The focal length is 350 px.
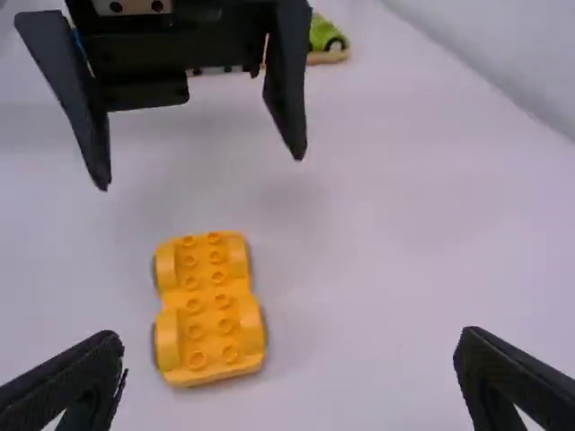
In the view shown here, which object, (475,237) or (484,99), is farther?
(484,99)

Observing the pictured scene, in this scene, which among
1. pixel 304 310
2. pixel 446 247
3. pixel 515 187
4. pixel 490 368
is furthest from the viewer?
pixel 515 187

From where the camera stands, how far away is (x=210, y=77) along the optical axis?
44.6 cm

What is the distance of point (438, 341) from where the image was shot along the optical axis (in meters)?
0.22

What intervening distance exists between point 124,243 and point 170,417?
128mm

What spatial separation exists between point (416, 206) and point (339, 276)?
0.350ft

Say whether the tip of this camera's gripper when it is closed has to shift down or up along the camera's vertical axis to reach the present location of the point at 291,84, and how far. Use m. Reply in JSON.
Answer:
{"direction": "up", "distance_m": 0.105}

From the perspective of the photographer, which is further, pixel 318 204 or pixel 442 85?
pixel 442 85

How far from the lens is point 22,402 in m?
0.06

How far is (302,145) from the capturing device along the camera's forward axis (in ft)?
0.60

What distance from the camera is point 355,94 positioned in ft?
1.45

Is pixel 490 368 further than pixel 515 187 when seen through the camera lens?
No

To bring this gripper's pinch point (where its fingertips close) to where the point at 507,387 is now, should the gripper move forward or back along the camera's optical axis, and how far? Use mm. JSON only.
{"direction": "back", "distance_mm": 21}

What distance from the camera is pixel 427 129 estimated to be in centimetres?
39.5

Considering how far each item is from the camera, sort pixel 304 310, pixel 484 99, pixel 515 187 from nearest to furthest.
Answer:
pixel 304 310
pixel 515 187
pixel 484 99

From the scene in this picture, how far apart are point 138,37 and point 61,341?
17.8 cm

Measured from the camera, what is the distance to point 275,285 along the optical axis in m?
0.24

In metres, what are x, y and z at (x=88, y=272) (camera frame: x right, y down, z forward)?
(-0.136, 0.036, 0.238)

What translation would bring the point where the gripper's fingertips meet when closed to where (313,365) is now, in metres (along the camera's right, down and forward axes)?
(0.014, 0.051, 0.111)

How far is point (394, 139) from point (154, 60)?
0.856 feet

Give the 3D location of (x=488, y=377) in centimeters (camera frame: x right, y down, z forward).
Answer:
(4.6, 3.6, 8.0)

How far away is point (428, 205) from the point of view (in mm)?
309

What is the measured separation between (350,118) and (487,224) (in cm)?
18.5

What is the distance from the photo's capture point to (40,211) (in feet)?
0.90

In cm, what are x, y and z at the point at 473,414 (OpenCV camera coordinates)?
(4.6, 4.9, 8.7)

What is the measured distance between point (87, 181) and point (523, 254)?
36.4 centimetres

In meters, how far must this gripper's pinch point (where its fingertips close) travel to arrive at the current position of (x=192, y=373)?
0.11
